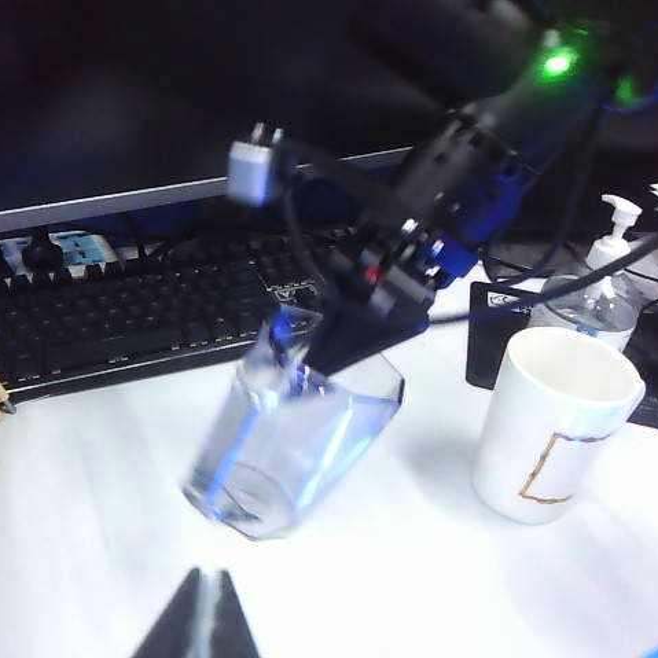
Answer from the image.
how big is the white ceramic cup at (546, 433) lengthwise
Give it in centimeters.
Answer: 14.1 cm.
